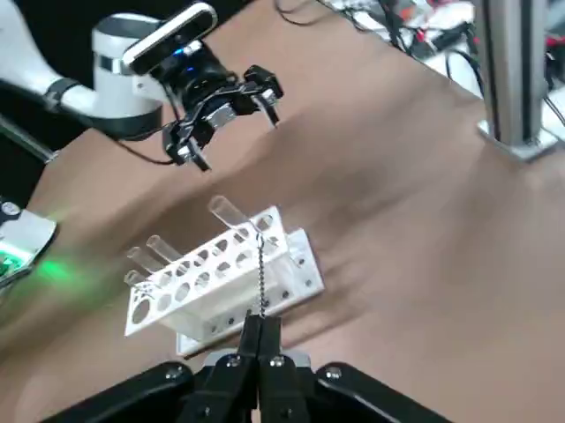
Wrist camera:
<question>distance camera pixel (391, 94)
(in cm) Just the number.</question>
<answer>56.2</answer>
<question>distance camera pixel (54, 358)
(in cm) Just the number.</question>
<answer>59.6</answer>
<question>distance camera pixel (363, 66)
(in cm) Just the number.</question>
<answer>65.5</answer>
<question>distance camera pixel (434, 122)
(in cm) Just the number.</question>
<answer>47.8</answer>
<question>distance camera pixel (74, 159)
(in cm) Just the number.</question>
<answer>125.8</answer>
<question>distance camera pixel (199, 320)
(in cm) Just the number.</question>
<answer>43.7</answer>
